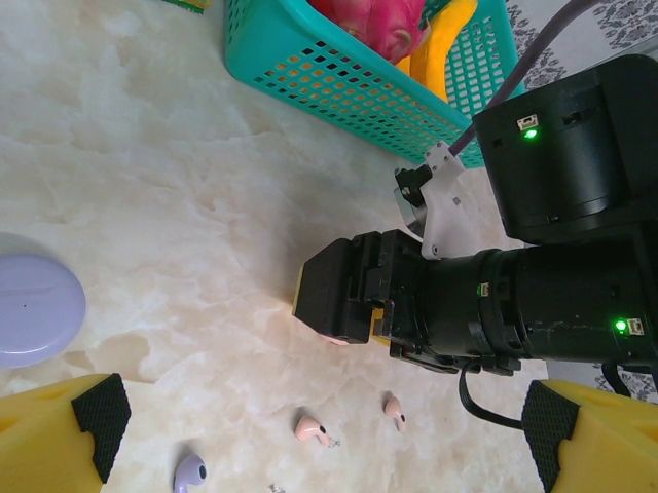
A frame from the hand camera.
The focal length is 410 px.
Q1. Where would you grab the lavender earbud @ [188, 472], its left or right side, to pull it in toward the middle of the image?
A1. right

Q2. Which side of centre, right or left, is the only one the lavender earbud @ [188, 472] is present in?
A2. left

Q3. Would the lavender case @ [31, 308] be on the left or right hand side of a person facing the camera head-on?
A3. right

